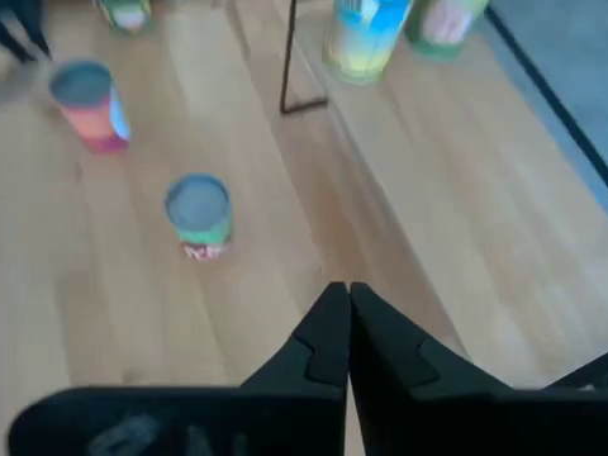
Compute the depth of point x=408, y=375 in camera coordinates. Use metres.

It's about 0.062 m away.

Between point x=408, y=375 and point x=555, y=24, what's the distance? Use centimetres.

Somewhere around 257.8 cm.

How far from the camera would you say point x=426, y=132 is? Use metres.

Roughly 0.380 m from the viewpoint.

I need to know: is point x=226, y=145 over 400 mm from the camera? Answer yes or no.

Yes.

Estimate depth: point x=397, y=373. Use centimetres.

The camera is 6.5 cm from point x=397, y=373.

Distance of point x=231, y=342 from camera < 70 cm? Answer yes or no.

Yes.

